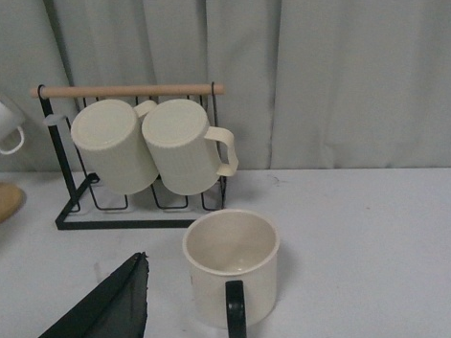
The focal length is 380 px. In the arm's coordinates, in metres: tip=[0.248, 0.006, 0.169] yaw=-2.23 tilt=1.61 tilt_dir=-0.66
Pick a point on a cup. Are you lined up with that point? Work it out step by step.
Cup: at (232, 245)
Going straight down, the gripper lands: below the picture
Gap right in the picture ≈ -0.040 m
Gap up in the picture ≈ 0.262 m
Picture right, in the arm's axes = (cos(yaw), sin(yaw)) = (cos(-2.23), sin(-2.23)) = (-0.612, -0.790)
Picture up, in the arm's axes = (-sin(yaw), cos(yaw)) = (0.790, -0.612)
Move = gap right × picture right + gap up × picture up = -0.040 × (-0.612, -0.790) + 0.262 × (0.790, -0.612) = (0.231, -0.129) m
New position = tip + move = (0.248, 0.006) + (0.231, -0.129) = (0.479, -0.123) m
Length of the move = √(0.231² + (-0.129)²) = 0.265 m
Lined up (within 0.02 m)? 0.265 ≥ 0.02, so no
